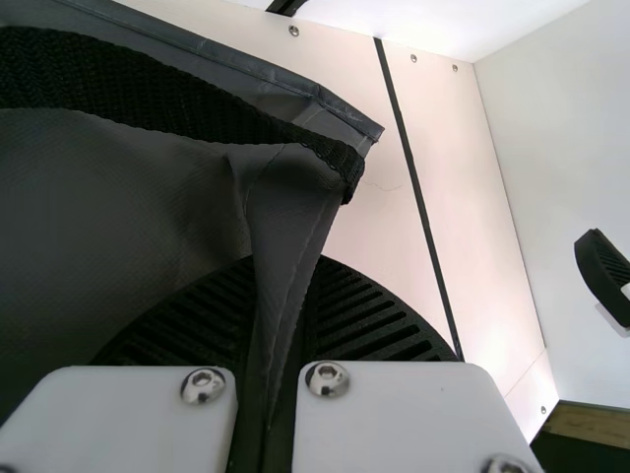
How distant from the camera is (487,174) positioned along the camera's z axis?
69.9 centimetres

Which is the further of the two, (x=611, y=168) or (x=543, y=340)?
(x=543, y=340)

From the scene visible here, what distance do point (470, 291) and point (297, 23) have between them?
17.64 inches

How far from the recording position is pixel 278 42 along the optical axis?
432 millimetres

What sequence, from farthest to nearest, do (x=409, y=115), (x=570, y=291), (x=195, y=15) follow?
(x=570, y=291), (x=409, y=115), (x=195, y=15)

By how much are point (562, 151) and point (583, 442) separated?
2.06m

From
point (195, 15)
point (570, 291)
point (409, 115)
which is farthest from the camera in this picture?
point (570, 291)

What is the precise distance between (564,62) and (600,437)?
7.123 feet

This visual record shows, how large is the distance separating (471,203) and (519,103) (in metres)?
0.23

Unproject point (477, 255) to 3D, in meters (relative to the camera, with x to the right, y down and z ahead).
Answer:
(0.265, 0.041, 0.623)

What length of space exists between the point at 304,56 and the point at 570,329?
66.0cm

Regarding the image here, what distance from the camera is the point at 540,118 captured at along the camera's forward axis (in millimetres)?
676

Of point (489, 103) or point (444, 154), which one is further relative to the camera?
point (489, 103)

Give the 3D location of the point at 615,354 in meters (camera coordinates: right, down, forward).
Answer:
(0.515, 0.212, 0.651)

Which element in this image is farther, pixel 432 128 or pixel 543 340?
pixel 543 340

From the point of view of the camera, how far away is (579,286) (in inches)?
26.43

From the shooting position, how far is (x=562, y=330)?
0.70m

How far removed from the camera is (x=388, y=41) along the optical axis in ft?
1.86

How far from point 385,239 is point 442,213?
14.5 cm

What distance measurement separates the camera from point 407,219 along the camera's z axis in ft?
1.71

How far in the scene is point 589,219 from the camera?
64.5 cm

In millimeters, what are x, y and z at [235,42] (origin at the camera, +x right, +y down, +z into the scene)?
(-82, -194, 394)

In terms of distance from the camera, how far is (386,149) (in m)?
0.52
